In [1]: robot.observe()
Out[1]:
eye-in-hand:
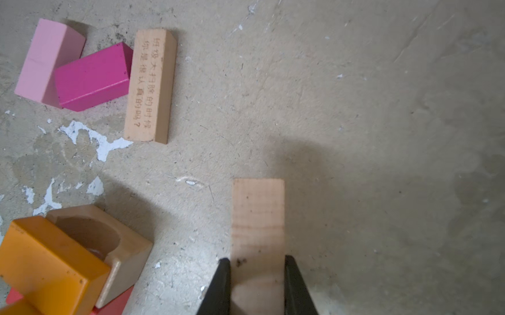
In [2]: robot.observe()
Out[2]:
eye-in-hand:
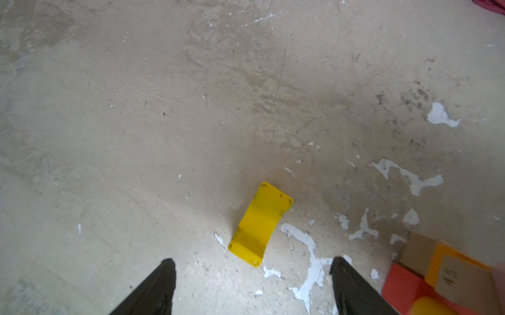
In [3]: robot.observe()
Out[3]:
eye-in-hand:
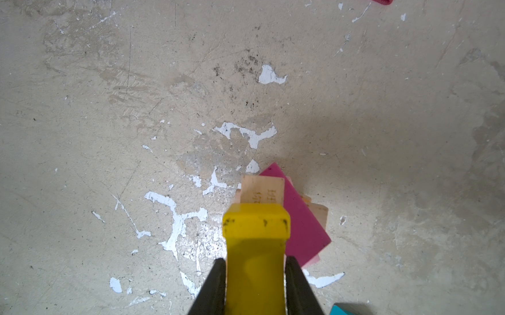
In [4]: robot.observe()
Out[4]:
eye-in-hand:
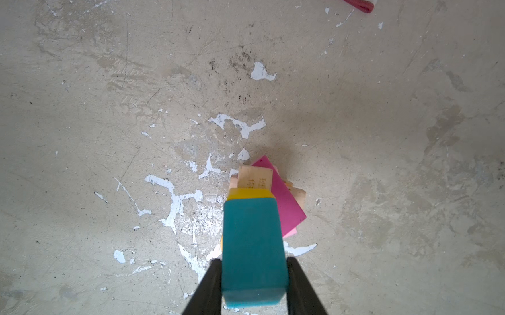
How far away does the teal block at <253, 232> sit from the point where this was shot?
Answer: 9.5cm
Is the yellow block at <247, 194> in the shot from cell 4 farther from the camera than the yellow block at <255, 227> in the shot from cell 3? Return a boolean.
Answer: true
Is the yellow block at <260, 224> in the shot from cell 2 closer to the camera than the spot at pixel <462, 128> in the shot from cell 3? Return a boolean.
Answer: true
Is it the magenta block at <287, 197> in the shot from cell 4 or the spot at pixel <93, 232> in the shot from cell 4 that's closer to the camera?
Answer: the magenta block at <287, 197> in the shot from cell 4
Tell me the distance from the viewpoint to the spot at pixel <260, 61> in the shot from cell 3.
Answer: 21.9cm
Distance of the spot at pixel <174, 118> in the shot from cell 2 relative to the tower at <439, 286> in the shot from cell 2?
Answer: 24.1cm
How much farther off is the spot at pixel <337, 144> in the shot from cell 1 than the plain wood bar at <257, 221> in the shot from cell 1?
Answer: 3.8cm
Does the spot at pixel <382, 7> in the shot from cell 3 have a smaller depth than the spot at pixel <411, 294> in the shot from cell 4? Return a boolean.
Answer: true
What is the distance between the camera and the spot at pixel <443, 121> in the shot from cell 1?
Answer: 11.8cm
